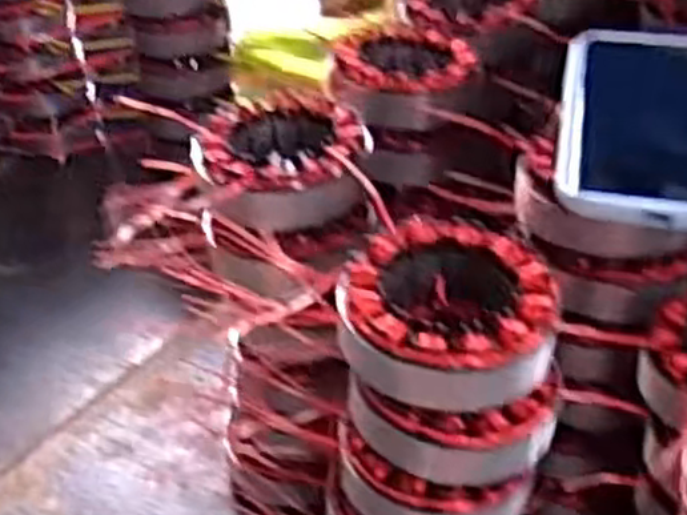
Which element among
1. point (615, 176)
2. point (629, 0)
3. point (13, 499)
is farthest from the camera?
point (629, 0)

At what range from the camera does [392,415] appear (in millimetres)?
403

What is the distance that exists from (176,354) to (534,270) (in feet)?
1.165

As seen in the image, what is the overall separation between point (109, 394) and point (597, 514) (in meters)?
0.327

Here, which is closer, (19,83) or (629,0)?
(629,0)

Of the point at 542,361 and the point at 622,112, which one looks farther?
the point at 622,112

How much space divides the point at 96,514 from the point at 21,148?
0.436 m

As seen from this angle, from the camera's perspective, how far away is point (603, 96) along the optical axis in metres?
0.507

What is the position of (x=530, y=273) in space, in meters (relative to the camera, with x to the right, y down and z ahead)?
(0.076, 0.007, 0.411)

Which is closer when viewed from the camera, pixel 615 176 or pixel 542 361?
pixel 542 361

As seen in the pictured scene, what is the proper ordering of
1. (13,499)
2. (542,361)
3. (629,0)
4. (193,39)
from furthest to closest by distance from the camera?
1. (193,39)
2. (629,0)
3. (13,499)
4. (542,361)

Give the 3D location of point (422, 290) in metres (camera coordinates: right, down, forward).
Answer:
(0.034, 0.015, 0.435)

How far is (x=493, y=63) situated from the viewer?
644mm

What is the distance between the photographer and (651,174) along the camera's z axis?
45.3cm

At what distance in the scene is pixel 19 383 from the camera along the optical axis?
68.3 cm

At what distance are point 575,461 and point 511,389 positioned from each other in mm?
192

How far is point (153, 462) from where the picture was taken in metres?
0.619

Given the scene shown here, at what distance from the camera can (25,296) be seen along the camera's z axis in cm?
77.1

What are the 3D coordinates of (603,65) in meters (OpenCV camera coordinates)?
(0.135, -0.100, 0.534)

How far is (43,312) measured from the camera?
0.753 metres

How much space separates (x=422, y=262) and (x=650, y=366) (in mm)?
112

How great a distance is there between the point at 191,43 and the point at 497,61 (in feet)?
0.995

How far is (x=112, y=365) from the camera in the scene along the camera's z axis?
69.5 centimetres
